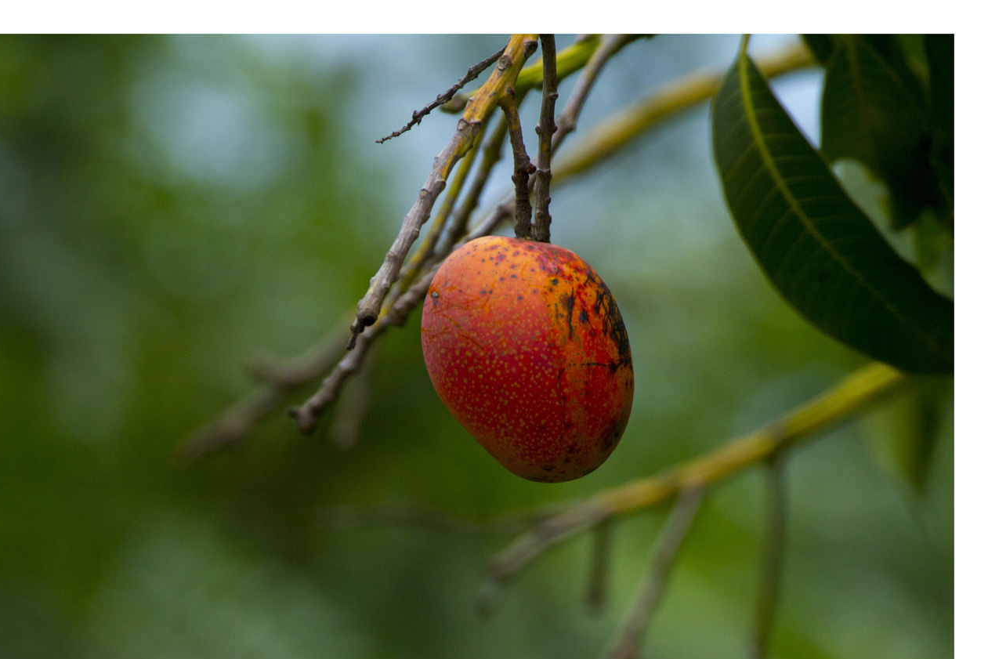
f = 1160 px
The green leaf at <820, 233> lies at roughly 443 mm from the camera.
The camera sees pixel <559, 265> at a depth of 336 mm.
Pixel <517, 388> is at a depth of 332 mm.
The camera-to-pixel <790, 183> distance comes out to 442 mm.
